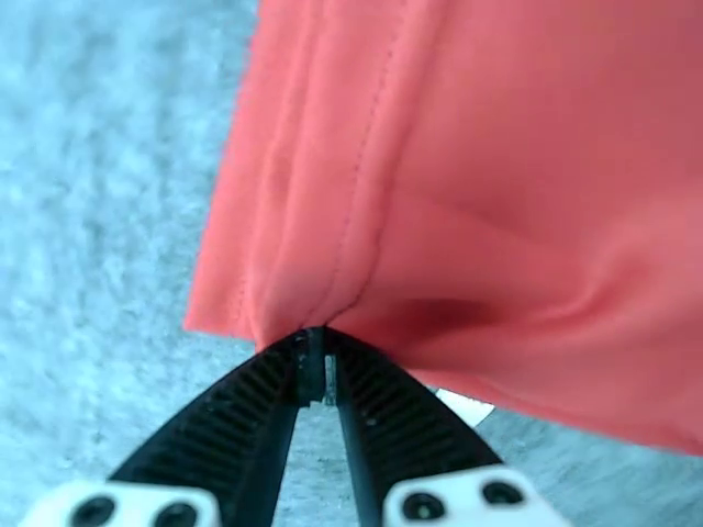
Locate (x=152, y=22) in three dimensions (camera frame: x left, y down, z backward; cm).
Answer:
(2.8, -3.5, -7.5)

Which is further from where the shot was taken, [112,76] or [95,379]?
[95,379]

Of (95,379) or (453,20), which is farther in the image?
(95,379)

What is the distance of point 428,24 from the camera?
7.9 cm

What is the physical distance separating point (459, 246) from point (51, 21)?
0.086 metres

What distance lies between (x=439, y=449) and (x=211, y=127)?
0.068m

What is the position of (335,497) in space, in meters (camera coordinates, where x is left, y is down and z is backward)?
(0.001, 0.073, -0.154)

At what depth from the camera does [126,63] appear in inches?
3.10

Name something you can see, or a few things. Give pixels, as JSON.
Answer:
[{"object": "small white tag", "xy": [467, 410]}]

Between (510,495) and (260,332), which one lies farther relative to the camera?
(260,332)

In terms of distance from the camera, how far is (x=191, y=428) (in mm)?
92

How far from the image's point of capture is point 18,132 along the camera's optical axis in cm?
8.5

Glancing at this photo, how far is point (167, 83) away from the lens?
0.081 meters

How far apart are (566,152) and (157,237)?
8.3cm

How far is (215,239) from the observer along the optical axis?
99 millimetres

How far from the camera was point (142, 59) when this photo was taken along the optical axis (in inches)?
3.09

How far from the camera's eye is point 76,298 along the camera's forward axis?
0.106 m
